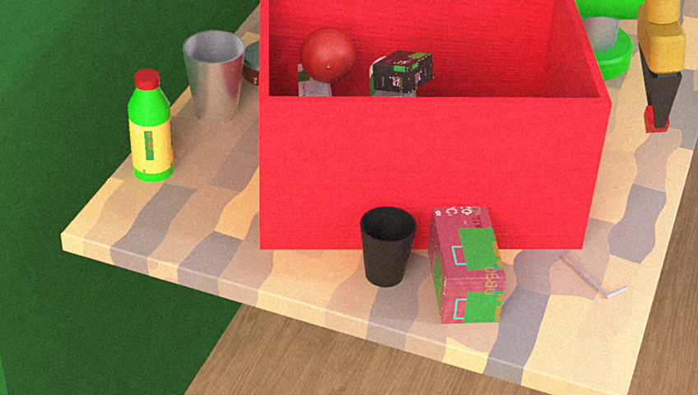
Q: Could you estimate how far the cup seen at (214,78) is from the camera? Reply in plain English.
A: I'd say 1.69 m.
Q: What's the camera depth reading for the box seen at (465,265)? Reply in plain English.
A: It's roughly 1.44 m from the lens.
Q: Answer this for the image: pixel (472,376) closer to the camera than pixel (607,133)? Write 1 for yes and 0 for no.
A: 0
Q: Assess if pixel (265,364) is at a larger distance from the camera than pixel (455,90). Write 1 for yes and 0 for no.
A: 1
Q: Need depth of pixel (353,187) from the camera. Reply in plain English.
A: Close to 1.50 m.
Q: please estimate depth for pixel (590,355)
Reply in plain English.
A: Depth: 1.44 m.
